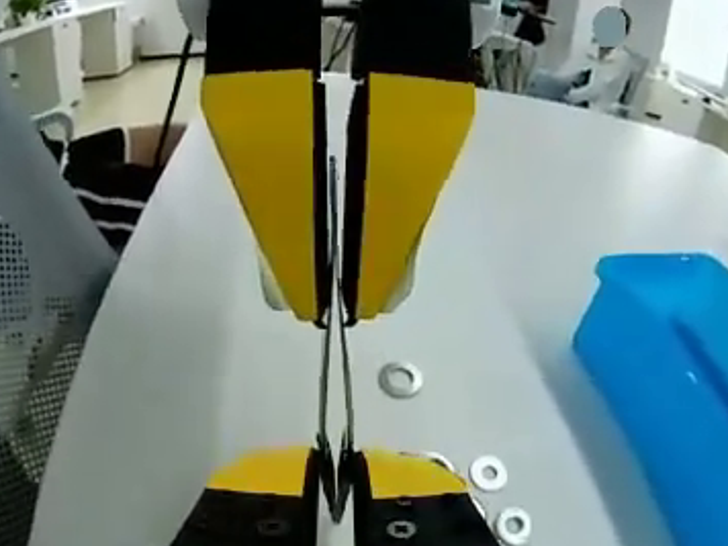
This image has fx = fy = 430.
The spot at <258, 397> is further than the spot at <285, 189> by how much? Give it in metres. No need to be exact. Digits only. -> 0.10
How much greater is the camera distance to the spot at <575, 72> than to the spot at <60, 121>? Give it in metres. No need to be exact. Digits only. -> 1.18
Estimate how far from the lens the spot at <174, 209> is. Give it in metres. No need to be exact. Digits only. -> 0.27
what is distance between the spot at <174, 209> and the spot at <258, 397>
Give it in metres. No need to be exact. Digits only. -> 0.16
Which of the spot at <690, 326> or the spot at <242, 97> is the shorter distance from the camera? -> spot at <242, 97>
